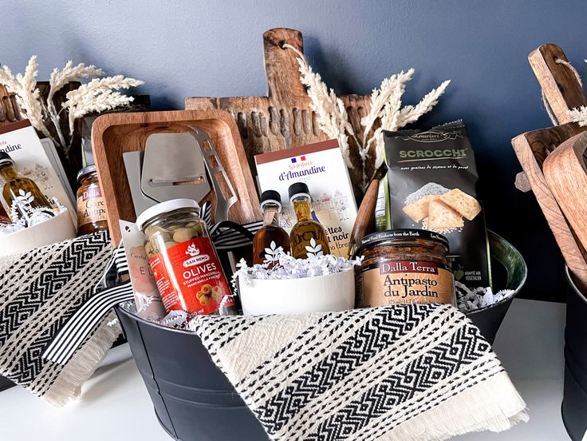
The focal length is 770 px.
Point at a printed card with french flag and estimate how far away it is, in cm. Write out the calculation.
Pixel: (319, 184)
Endpoints: (279, 150), (352, 228)
Size in the image = √((352 − 279)² + (228 − 150)²) = 107 px
Actual size ≈ 11.6 cm
Distance from the camera = focal length × actual size ÷ size in the image = 770 × 11.6 ÷ 107 = 83.5 cm
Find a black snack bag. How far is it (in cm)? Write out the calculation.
Pixel: (436, 194)
Endpoints: (406, 130), (481, 285)
Size in the image = √((481 − 406)² + (285 − 130)²) = 172 px
Actual size ≈ 17.6 cm
Distance from the camera = focal length × actual size ÷ size in the image = 770 × 17.6 ÷ 172 = 78.8 cm
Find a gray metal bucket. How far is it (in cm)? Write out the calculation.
Pixel: (215, 395)
Endpoints: (151, 395), (521, 284)
Size in the image = √((521 − 151)² + (395 − 284)²) = 386 px
Actual size ≈ 33.5 cm
Distance from the camera = focal length × actual size ÷ size in the image = 770 × 33.5 ÷ 386 = 66.8 cm
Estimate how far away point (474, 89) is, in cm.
85.1
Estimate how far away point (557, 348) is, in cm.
80.0
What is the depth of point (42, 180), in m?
0.900
